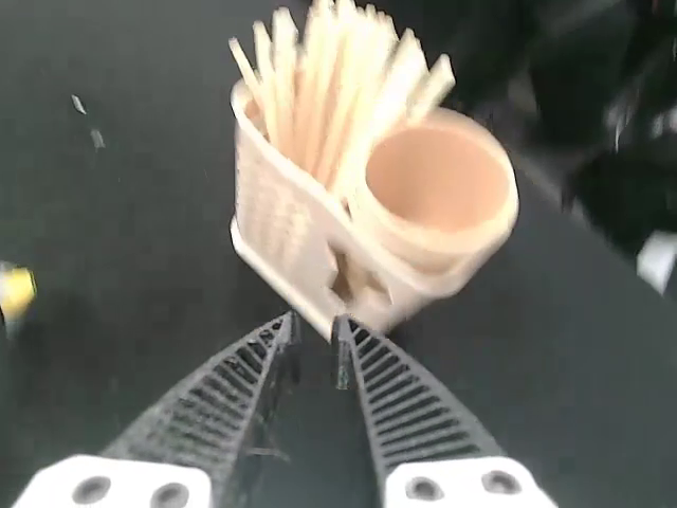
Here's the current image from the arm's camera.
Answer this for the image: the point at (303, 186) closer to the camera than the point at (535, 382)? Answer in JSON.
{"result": true}
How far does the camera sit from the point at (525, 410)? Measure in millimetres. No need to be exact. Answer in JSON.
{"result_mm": 362}
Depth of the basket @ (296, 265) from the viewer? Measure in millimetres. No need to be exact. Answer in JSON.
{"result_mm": 324}
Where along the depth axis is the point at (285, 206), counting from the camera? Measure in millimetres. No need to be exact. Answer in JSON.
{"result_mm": 275}
